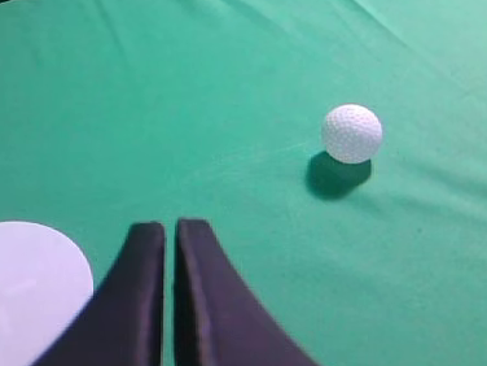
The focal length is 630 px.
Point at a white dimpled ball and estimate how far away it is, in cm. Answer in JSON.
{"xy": [351, 130], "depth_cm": 42.6}
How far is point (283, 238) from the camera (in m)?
0.405
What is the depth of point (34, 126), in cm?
53.0
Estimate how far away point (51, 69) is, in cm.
59.1
